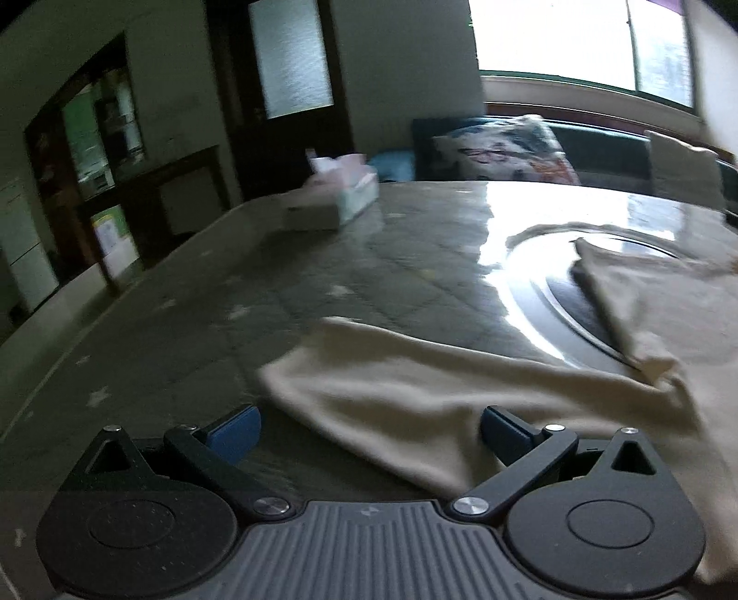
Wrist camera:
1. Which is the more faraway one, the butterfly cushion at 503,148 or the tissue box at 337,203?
the butterfly cushion
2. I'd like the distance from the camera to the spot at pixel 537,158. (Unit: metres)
roughly 1.309m
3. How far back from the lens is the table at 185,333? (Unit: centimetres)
roughly 26.6cm
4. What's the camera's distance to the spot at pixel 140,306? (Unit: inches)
roughly 12.7in
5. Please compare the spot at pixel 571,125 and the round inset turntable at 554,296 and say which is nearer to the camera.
the round inset turntable at 554,296
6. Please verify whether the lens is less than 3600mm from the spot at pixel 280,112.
yes
